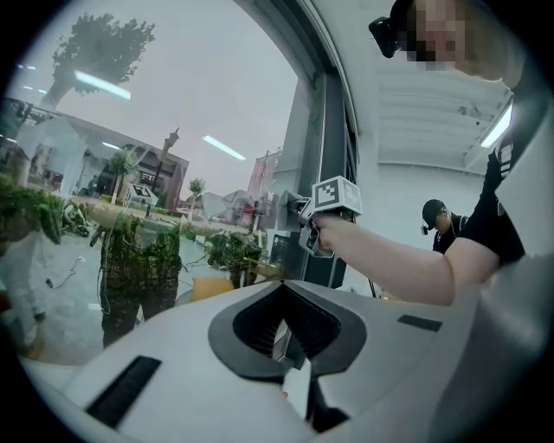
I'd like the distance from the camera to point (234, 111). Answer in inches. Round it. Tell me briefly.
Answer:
From the lens, point (234, 111) is about 18 inches away.
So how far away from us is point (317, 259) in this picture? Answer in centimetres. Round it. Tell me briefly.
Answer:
The distance from the camera to point (317, 259) is 58 centimetres.
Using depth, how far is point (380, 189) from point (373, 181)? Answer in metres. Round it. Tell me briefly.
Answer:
The estimated distance from point (373, 181) to point (380, 189) is 1.14 metres.
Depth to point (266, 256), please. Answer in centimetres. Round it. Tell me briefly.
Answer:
Point (266, 256) is at a depth of 61 centimetres.
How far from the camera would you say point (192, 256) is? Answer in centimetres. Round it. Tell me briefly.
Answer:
The distance from the camera to point (192, 256) is 39 centimetres.
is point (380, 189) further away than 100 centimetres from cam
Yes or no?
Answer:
yes
